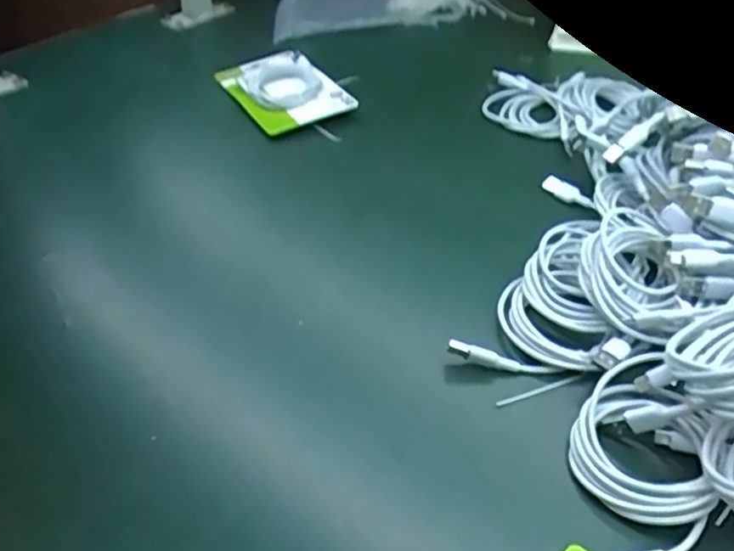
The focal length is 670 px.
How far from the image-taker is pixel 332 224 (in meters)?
0.609

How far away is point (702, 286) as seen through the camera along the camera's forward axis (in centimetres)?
42.7

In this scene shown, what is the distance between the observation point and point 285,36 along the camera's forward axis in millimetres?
786

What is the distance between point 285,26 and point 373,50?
0.121 m

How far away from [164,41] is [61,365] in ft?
1.570

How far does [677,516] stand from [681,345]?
3.73 inches

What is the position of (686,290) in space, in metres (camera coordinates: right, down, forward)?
(0.201, 0.010, 0.433)

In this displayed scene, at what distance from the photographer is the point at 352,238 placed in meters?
0.606

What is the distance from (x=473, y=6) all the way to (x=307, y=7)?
0.216 m

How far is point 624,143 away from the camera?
1.644 ft

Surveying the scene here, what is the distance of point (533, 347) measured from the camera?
442mm

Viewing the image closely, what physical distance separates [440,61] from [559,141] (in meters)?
0.195

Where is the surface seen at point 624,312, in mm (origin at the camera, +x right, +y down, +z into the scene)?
(160, 23, 424)

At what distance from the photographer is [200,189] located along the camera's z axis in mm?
623

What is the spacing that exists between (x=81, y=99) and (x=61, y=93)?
0.133ft

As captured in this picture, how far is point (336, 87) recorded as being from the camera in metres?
0.683

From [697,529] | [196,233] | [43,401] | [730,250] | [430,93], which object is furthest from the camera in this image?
[430,93]

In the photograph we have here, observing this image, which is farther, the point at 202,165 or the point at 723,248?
the point at 202,165

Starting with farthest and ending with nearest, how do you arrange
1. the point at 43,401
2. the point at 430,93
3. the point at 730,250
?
the point at 430,93 → the point at 43,401 → the point at 730,250

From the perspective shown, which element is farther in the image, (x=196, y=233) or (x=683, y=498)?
(x=196, y=233)

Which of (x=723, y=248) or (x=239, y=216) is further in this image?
(x=239, y=216)

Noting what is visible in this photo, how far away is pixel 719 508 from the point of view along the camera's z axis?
1.120 ft

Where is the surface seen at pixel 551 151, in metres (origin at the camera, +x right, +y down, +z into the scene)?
(0.171, -0.115, 0.630)
